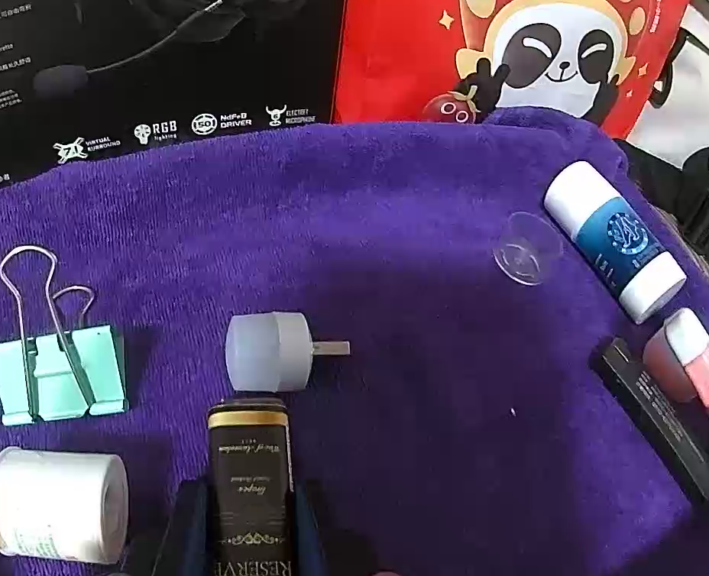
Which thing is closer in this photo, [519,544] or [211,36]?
[519,544]

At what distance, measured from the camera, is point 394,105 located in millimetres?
218

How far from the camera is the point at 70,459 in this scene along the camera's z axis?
91 mm

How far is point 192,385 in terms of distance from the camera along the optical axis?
0.442 feet

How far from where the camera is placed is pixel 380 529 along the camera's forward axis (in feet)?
0.39

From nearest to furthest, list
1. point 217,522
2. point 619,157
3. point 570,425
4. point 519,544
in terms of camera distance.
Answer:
point 217,522
point 519,544
point 570,425
point 619,157

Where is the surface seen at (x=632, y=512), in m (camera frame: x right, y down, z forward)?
(0.109, 0.074, 0.138)

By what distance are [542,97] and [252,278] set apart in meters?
0.19

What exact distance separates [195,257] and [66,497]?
0.10 m

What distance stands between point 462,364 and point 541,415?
1.37 inches

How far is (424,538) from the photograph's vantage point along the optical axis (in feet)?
0.39

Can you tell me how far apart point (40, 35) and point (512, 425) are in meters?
0.23

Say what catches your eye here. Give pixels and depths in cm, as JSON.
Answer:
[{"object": "grey cylindrical plug", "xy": [266, 352], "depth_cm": 12.5}]

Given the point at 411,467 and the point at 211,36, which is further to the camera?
the point at 211,36

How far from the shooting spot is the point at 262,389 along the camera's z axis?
0.13 meters

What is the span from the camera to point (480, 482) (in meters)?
0.14

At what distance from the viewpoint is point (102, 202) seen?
0.15 m

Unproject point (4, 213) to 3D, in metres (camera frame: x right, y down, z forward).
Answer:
(-0.120, -0.033, 0.131)
